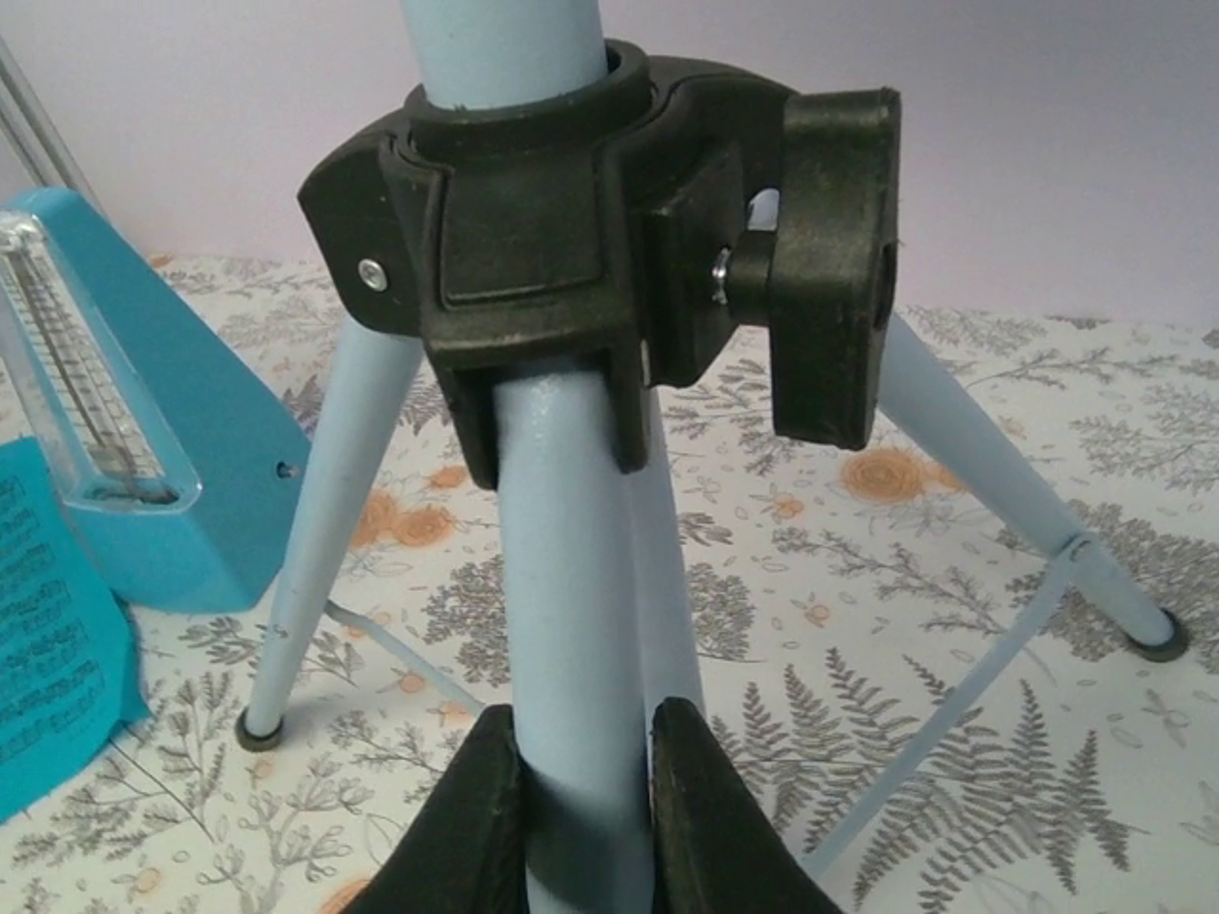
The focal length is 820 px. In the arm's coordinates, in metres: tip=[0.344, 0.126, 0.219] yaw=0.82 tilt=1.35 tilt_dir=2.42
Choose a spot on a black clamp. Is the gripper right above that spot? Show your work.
Black clamp: pixel (532, 237)
Where the gripper would land: (601, 755)
Gap right in the image ~ 0.002 m
Gap up in the image ~ 0.021 m
Image right, in the arm's axes = (cos(yaw), sin(yaw)) = (cos(0.82), sin(0.82)) = (0.682, 0.731)
Image up, in the arm's axes = (-sin(yaw), cos(yaw)) = (-0.731, 0.682)
Move = gap right * image right + gap up * image up = 0.002 * (0.682, 0.731) + 0.021 * (-0.731, 0.682) = (-0.014, 0.016) m
Target = tip + move = (0.344, 0.126) + (-0.014, 0.016) = (0.330, 0.142) m
Distance to move = sqrt((-0.014)**2 + 0.016**2) = 0.021 m
Lined up (within 0.02 m)? 0.021 >= 0.02, so no
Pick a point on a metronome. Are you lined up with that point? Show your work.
Metronome: pixel (174, 442)
Where the gripper would land: (601, 755)
Gap right in the image ~ -0.217 m
Gap up in the image ~ 0.244 m
Image right, in the arm's axes = (cos(yaw), sin(yaw)) = (cos(0.82), sin(0.82)) = (0.682, 0.731)
Image up, in the arm's axes = (-sin(yaw), cos(yaw)) = (-0.731, 0.682)
Move = gap right * image right + gap up * image up = -0.217 * (0.682, 0.731) + 0.244 * (-0.731, 0.682) = (-0.326, 0.008) m
Target = tip + move = (0.344, 0.126) + (-0.326, 0.008) = (0.018, 0.134) m
Distance to move = sqrt((-0.326)**2 + 0.008**2) = 0.326 m
Lined up (within 0.02 m)? 0.326 >= 0.02, so no
